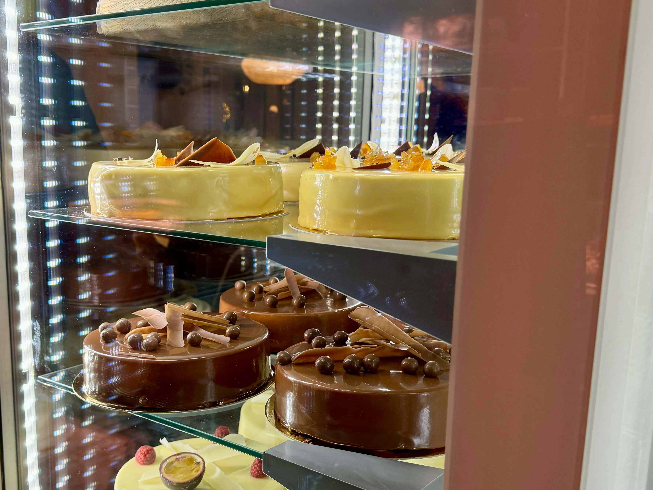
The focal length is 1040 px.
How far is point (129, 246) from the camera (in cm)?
119.5
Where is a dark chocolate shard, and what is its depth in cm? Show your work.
Location: (207, 154)
Edges: (176, 159), (232, 151)
Size in the image = sqrt((232 - 176)**2 + (159 - 151)**2) = 57 px
Real size ~ 5.4 cm
Depth = focal length * real size / size in the image = 1040 * 5.4 / 57 = 98.5 cm
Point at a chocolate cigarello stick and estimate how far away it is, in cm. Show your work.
Location: (394, 334)
Edges: (354, 309), (448, 367)
Size in the image = sqrt((448 - 354)**2 + (367 - 309)**2) = 110 px
Real size ~ 9.9 cm
Depth = focal length * real size / size in the image = 1040 * 9.9 / 110 = 93.6 cm
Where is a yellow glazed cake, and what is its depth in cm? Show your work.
Location: (186, 186)
Edges: (88, 190), (281, 183)
Size in the image = sqrt((281 - 88)**2 + (190 - 183)**2) = 193 px
Real size ~ 18.3 cm
Depth = focal length * real size / size in the image = 1040 * 18.3 / 193 = 98.6 cm
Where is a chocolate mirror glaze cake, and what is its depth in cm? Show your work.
Location: (174, 359)
Edges: (83, 365), (268, 355)
Size in the image = sqrt((268 - 83)**2 + (365 - 355)**2) = 185 px
Real size ~ 17.4 cm
Depth = focal length * real size / size in the image = 1040 * 17.4 / 185 = 97.8 cm
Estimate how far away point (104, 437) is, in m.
1.199
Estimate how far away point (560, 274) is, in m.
0.625
